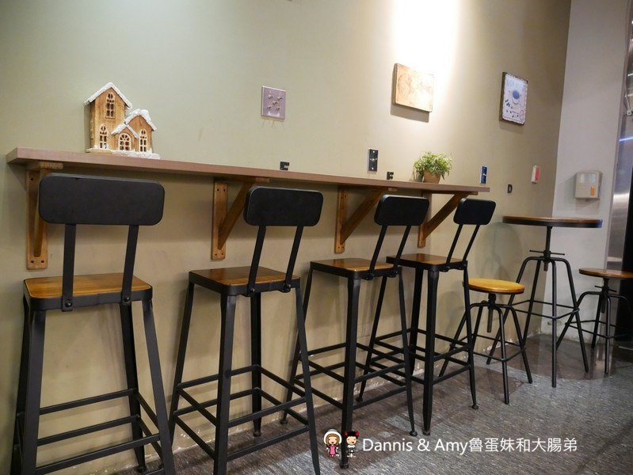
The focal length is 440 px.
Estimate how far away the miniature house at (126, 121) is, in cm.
141.6
